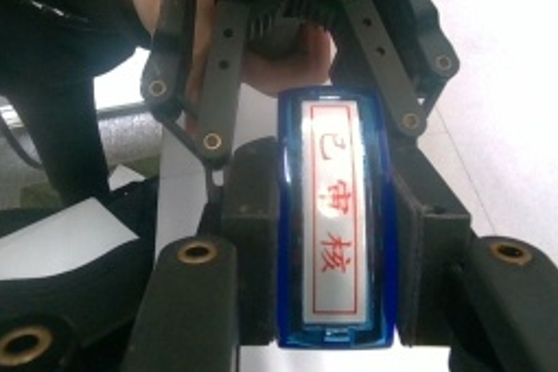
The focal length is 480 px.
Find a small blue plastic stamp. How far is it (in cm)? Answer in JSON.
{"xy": [335, 311], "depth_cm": 7.9}
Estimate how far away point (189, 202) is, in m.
0.311
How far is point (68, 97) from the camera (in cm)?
43.7
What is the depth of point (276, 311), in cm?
8.0
